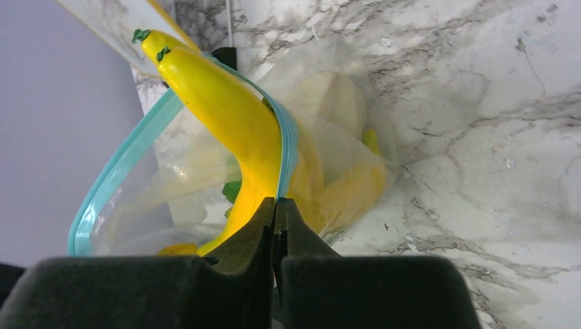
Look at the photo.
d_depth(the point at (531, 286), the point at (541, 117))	3.3 cm
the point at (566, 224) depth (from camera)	21.0 cm
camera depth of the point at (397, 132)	27.9 cm
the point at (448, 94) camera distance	23.9 cm
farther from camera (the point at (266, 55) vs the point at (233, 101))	The point at (266, 55)
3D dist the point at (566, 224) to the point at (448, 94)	12.5 cm
